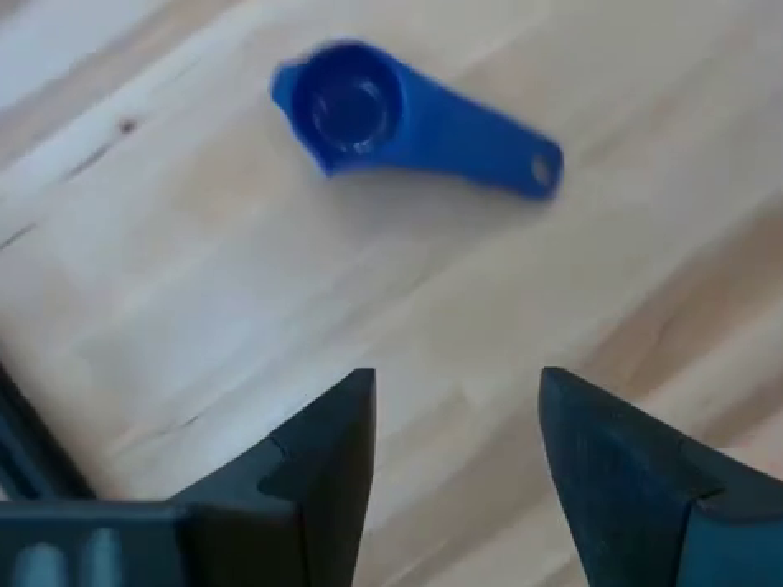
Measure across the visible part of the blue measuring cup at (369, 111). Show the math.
True span ≈ 12.0 cm
Edges: (272, 100), (537, 131)
Span in the image = √((537 - 272)² + (131 - 100)²) = 267 px
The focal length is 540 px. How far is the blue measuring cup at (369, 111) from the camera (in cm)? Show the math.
Depth = focal length · true span / span in the image = 540 · 12.0 / 267 = 24.3 cm
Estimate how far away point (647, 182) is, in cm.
25.5
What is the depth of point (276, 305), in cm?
25.6
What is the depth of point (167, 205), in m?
0.254
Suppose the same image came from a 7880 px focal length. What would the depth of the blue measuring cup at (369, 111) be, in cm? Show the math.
Depth = focal length · true span / span in the image = 7880 · 12.0 / 267 = 354.2 cm
